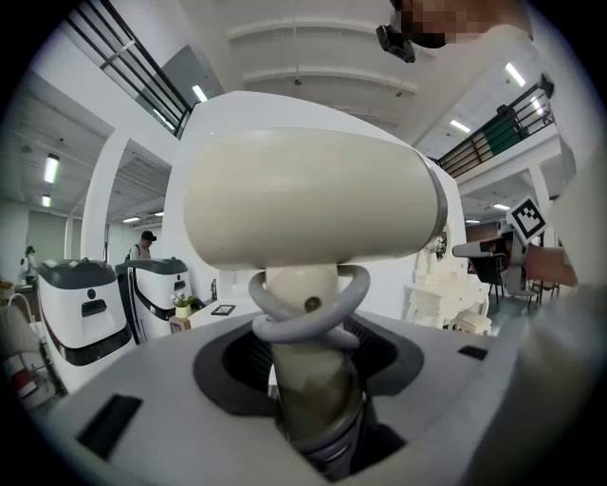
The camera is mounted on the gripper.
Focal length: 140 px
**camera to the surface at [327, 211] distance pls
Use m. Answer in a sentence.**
It's roughly 0.07 metres from the lens.

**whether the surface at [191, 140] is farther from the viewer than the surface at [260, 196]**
Yes.

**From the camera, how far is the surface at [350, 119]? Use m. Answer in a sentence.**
That's 1.44 metres.

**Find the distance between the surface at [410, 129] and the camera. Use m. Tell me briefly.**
Somewhere near 3.49 metres.

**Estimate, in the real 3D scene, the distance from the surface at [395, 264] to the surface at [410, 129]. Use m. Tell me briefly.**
roughly 5.32 metres

